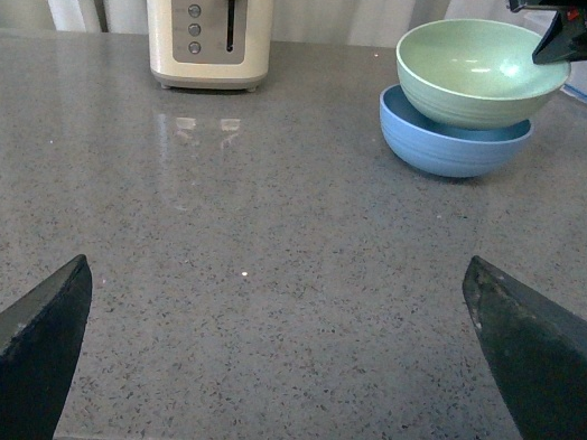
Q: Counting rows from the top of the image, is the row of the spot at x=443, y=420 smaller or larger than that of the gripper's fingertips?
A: Larger
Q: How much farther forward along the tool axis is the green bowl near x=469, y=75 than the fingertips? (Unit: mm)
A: 369 mm
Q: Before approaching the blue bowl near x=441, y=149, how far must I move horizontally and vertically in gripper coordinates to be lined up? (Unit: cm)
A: Right 17.7 cm, down 10.5 cm
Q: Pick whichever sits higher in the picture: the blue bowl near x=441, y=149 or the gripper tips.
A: The blue bowl near x=441, y=149
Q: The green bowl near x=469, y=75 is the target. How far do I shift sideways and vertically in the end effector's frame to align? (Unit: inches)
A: Right 9.3 in, down 2.7 in
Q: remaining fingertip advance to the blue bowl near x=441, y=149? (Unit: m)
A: 0.275 m
